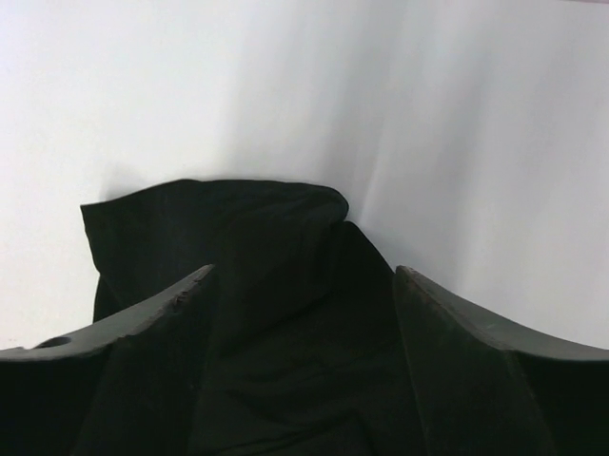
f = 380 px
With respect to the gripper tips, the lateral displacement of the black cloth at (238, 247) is 0.04 meters left.
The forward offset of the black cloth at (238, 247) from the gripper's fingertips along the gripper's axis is 0.04 meters.
